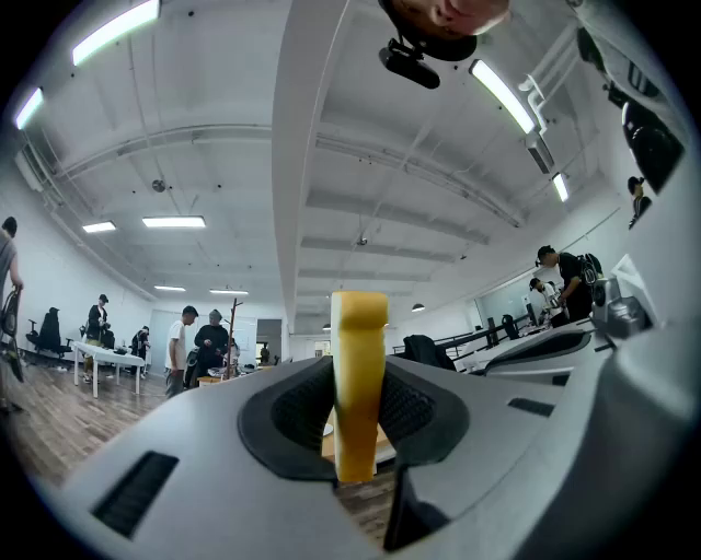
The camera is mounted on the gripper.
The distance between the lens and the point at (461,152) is 1.93 m.
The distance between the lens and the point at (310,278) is 5.69 m.
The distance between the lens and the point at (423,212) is 3.49 m.
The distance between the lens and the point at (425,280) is 7.05 m.
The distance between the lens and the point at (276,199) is 1.11 m.
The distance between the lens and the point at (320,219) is 3.49 m.
